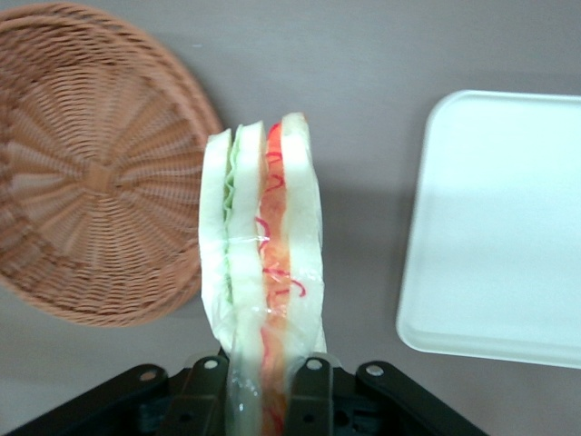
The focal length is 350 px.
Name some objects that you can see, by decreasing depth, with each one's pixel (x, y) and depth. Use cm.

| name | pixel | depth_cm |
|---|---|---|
| white plastic tray | [493, 270] | 35.6 |
| brown wicker basket | [103, 133] | 34.3 |

